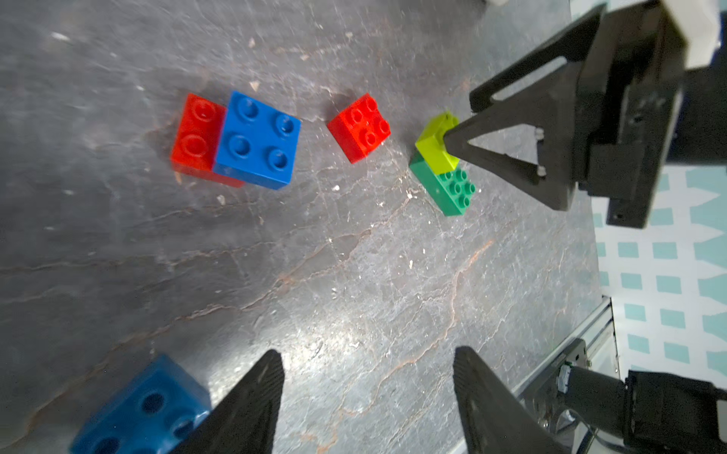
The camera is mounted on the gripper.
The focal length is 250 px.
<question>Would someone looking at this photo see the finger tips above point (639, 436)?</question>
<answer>yes</answer>
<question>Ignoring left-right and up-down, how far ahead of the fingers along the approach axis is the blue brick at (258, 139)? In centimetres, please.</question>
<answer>5.4</answer>
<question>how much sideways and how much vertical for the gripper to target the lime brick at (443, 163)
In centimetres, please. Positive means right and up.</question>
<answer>+6.1, +3.5</answer>
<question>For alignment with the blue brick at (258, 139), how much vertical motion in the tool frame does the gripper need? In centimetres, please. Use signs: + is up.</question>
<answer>+6.7</answer>
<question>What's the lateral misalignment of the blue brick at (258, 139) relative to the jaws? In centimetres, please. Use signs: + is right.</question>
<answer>-4.8</answer>
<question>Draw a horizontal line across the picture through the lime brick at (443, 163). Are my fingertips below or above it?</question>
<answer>below</answer>
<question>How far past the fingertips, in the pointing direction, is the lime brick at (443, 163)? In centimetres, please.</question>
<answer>13.7</answer>
